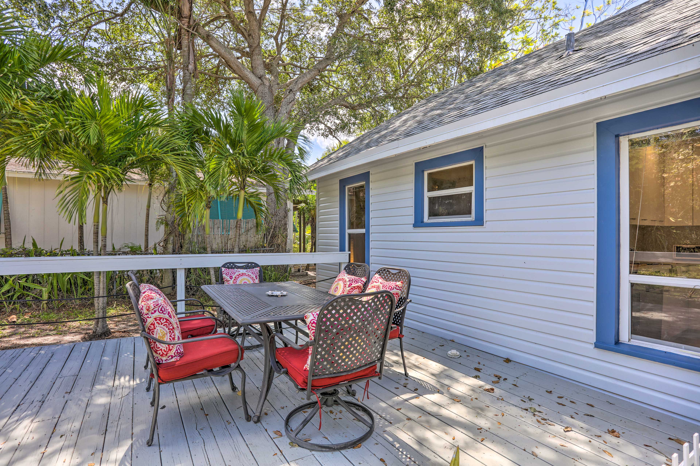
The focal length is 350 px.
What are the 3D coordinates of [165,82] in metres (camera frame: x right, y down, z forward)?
(-4.39, -3.58, 8.26)

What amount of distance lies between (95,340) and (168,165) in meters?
2.46

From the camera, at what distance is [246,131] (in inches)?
180

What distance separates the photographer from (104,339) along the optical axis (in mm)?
4512

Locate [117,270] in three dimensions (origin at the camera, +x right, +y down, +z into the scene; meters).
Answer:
(-2.77, 0.45, 4.13)

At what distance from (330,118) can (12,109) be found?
8814mm

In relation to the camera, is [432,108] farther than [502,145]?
Yes

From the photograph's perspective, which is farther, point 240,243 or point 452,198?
point 240,243

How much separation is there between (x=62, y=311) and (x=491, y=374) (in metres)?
6.95

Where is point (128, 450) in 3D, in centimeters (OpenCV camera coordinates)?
(-136, 134, 214)

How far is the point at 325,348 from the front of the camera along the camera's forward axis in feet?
6.80

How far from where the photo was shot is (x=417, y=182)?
495 centimetres

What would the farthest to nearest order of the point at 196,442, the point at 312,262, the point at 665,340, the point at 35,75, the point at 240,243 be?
1. the point at 240,243
2. the point at 312,262
3. the point at 35,75
4. the point at 665,340
5. the point at 196,442

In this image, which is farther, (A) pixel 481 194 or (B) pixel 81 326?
(B) pixel 81 326

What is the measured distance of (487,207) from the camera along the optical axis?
402 centimetres

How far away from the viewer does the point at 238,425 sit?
244 centimetres

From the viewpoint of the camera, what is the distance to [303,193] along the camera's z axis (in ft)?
19.1

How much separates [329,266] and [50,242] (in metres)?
6.10

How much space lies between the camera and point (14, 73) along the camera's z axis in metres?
3.49

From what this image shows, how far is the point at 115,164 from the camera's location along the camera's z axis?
4.13m

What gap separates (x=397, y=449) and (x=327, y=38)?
33.9ft

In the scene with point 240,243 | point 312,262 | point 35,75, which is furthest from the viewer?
point 240,243

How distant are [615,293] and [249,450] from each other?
3.06 meters
